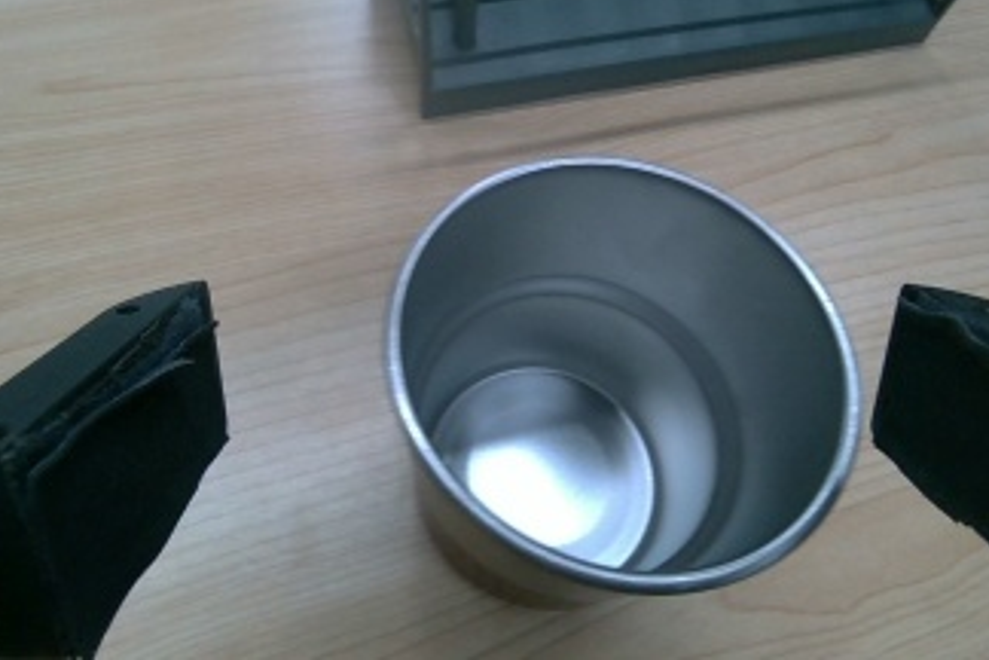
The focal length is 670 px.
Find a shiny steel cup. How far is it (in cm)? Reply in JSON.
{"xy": [624, 368], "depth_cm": 17.5}
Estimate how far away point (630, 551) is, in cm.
16.9
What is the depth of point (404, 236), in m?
0.218
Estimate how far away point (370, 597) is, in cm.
16.4
